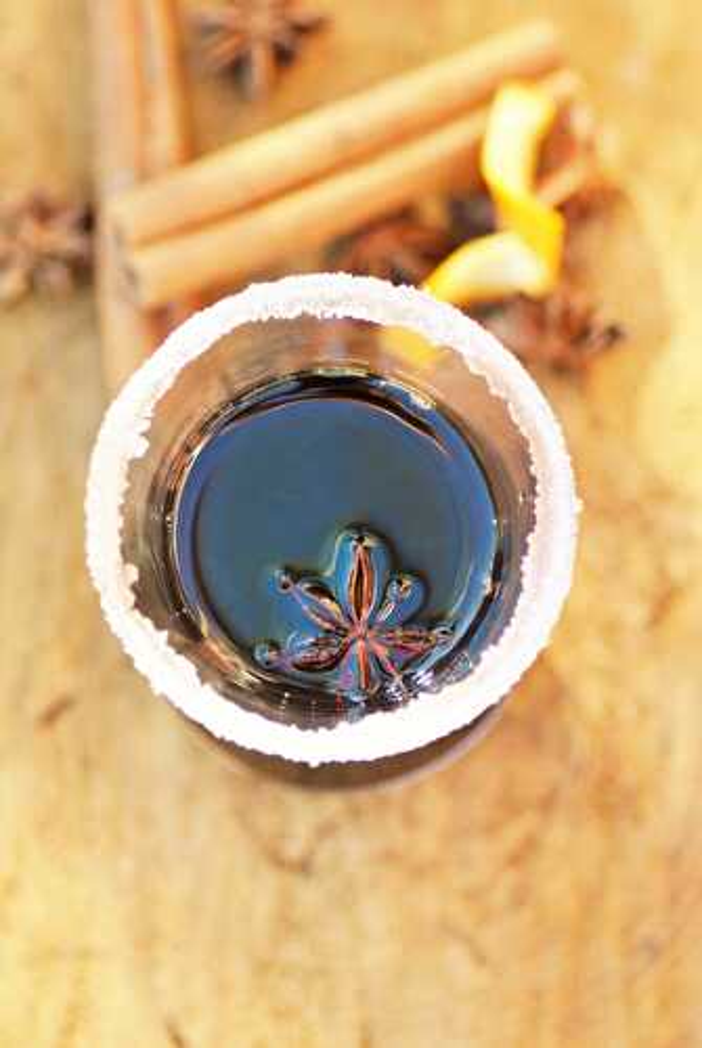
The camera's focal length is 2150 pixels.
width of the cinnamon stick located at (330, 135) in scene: 0.011 m.
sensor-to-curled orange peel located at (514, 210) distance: 0.379 m.
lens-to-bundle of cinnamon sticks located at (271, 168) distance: 0.380 m.
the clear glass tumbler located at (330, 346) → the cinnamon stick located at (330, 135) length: 0.052 m.
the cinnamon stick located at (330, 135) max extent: 0.084 m.
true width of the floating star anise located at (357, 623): 0.031 m.
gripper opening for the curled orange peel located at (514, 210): 0.012 m.
